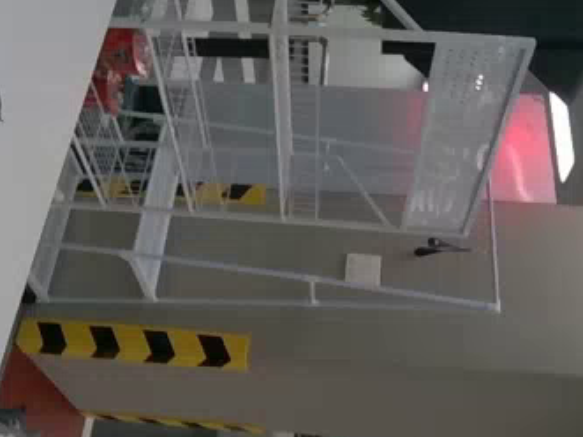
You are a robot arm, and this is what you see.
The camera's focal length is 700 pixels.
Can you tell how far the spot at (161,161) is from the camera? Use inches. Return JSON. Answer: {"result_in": 90.5}
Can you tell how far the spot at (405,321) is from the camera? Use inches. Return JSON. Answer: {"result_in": 89.7}
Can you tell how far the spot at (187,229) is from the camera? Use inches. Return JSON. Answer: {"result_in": 99.4}
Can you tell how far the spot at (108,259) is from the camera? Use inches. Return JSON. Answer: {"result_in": 96.6}
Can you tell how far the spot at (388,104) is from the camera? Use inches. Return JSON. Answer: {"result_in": 109.6}
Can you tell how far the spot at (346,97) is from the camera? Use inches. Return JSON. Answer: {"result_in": 110.7}
